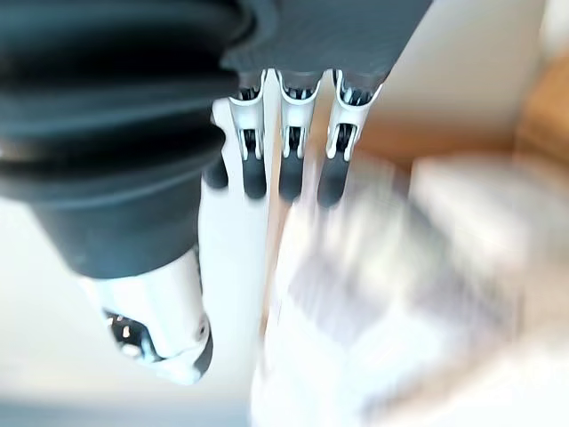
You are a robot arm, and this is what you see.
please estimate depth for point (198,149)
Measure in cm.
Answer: 6.8 cm.
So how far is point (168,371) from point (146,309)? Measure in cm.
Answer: 4.7 cm.
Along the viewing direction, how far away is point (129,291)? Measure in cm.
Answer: 9.1 cm.
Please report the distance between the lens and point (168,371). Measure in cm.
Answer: 12.6 cm.
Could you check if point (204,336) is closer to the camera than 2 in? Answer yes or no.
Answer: No.
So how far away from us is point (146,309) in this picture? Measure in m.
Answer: 0.098 m.
